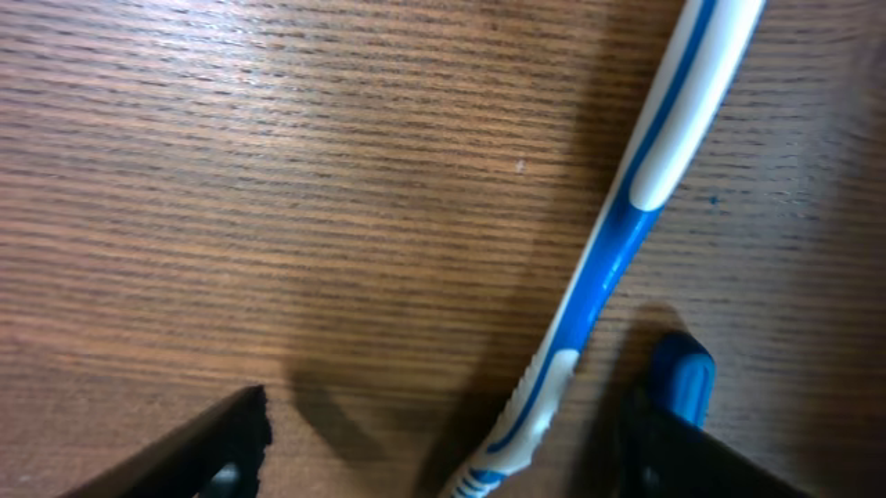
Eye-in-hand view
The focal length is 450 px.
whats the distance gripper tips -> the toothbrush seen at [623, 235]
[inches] roughly 2.0 inches
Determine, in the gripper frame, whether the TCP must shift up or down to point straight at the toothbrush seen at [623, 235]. up
